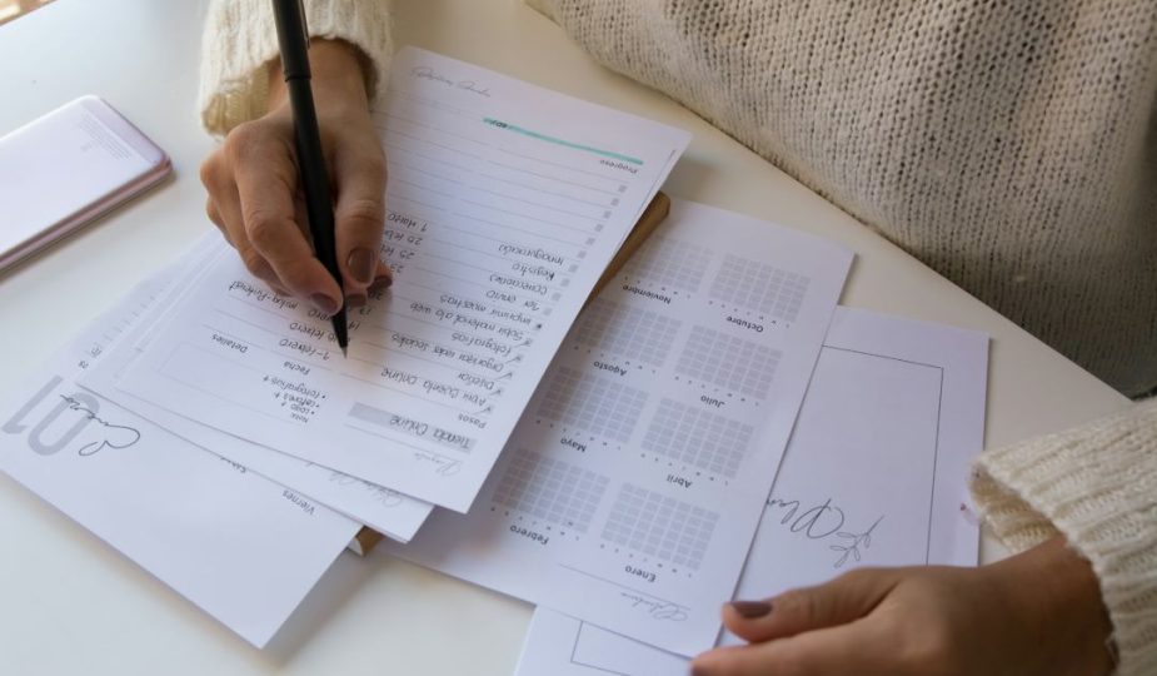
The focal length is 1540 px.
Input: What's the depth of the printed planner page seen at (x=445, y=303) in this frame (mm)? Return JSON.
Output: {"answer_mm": 551}
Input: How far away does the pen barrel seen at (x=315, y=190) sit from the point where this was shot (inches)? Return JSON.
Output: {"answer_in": 21.5}
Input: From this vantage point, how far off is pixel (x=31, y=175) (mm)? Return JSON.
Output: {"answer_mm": 600}
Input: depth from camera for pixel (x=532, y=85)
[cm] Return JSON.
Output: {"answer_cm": 62.4}
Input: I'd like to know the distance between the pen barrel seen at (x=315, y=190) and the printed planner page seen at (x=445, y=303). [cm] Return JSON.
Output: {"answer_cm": 6.1}
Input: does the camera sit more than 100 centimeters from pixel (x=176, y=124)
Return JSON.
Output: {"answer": false}
